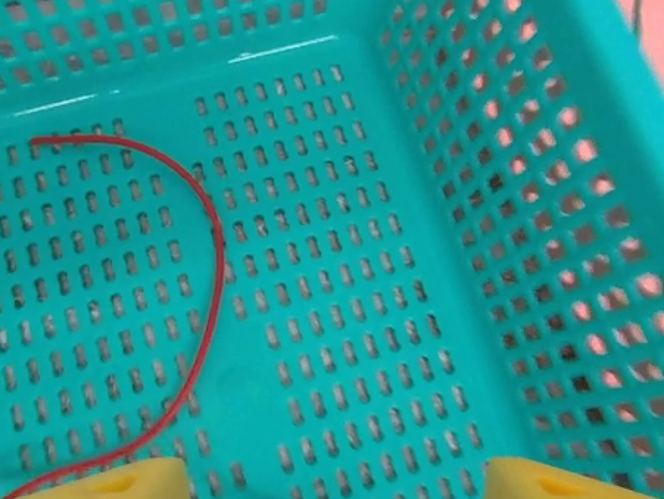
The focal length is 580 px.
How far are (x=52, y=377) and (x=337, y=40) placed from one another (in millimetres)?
185

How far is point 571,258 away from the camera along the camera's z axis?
0.178m

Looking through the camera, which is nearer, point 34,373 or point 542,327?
point 542,327

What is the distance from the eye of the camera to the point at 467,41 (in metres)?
0.200

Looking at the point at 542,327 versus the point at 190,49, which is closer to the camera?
the point at 542,327

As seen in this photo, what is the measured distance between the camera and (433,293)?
23.4 cm

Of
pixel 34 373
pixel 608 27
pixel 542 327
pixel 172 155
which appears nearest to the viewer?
pixel 608 27

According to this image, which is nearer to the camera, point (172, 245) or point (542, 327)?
point (542, 327)

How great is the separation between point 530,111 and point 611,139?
0.034 m

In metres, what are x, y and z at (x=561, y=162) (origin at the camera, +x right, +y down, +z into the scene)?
(0.071, -0.027, 0.180)

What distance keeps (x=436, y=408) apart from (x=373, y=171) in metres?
0.101

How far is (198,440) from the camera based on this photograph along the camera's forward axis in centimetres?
21.2

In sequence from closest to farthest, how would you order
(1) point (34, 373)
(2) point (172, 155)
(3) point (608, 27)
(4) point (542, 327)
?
(3) point (608, 27)
(4) point (542, 327)
(1) point (34, 373)
(2) point (172, 155)

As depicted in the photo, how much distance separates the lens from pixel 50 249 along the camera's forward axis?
9.06 inches

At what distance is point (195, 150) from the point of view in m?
0.247

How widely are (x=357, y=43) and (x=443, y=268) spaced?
0.353 feet

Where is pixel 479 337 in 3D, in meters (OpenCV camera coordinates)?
(0.058, 0.035, 0.226)

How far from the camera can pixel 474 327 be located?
0.228 meters

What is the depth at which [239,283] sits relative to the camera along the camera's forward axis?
0.231 m

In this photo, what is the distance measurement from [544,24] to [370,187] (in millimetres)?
98

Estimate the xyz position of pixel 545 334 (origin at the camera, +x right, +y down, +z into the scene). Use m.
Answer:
(0.073, 0.029, 0.196)

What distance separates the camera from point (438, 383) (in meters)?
0.224

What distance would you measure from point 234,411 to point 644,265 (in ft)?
0.482
